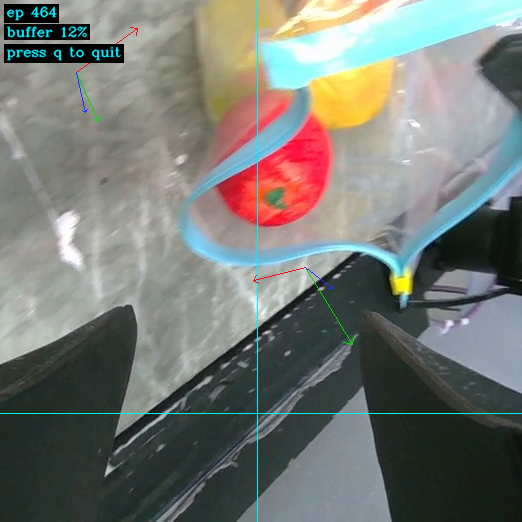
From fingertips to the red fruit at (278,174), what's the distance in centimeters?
10.0 centimeters
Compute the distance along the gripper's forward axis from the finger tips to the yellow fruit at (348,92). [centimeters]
19.6 centimeters
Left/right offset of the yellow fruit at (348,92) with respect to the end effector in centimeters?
Right: 5.8 centimeters
